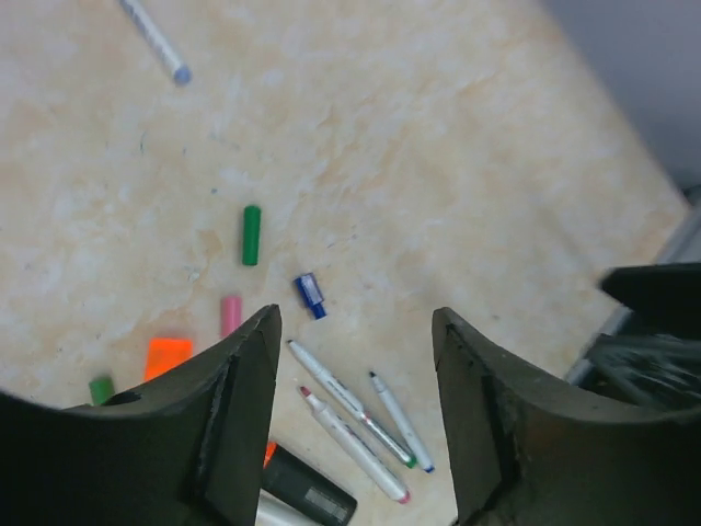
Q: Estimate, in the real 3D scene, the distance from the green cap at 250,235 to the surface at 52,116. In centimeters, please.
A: 15.2 cm
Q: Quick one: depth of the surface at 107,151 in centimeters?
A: 29.0 cm
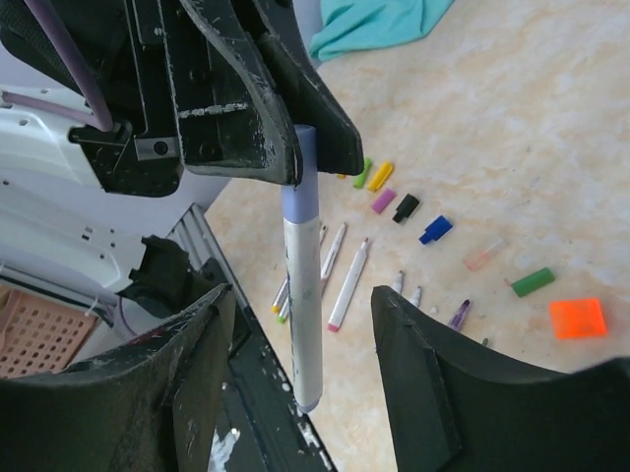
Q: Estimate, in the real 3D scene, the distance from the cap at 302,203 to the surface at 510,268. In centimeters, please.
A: 26.6 cm
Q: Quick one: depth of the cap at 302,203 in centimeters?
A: 12.1 cm
